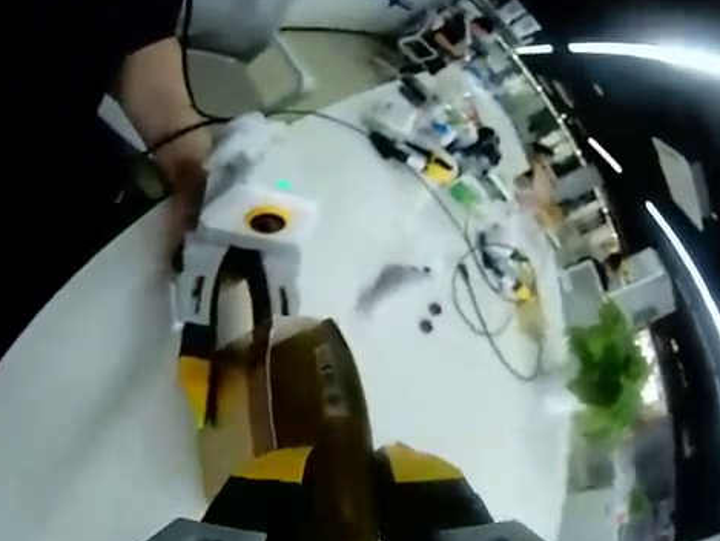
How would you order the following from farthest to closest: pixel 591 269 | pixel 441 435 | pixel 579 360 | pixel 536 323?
1. pixel 591 269
2. pixel 536 323
3. pixel 579 360
4. pixel 441 435

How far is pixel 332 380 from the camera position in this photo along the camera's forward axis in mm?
123

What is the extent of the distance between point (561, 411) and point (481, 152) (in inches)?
29.41

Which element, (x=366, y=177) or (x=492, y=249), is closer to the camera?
(x=366, y=177)

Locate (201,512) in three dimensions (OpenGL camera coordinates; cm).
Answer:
(-12.4, -18.9, -18.1)

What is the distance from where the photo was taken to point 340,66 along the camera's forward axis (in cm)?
288.5

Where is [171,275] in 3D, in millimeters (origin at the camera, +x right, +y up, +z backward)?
(-165, -2, -252)

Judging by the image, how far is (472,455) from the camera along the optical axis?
442mm

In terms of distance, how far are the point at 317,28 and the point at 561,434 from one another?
4.180 m

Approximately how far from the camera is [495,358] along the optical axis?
0.611 meters

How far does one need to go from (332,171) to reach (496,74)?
5823 mm

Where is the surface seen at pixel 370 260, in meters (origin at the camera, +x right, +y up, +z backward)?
(0.015, 0.014, -0.453)

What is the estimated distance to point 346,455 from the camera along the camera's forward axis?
0.342ft

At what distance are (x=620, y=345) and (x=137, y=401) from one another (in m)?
0.861

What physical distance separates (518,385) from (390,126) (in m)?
0.616

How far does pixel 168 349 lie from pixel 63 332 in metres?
0.093

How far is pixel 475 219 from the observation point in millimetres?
816

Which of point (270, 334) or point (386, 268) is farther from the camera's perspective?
point (386, 268)

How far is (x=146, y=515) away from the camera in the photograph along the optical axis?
15.0 centimetres

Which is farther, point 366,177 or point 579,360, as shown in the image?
point 579,360

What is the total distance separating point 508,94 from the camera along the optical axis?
470.6 centimetres

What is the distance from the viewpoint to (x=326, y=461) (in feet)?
0.335

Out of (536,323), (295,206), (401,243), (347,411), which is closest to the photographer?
(347,411)
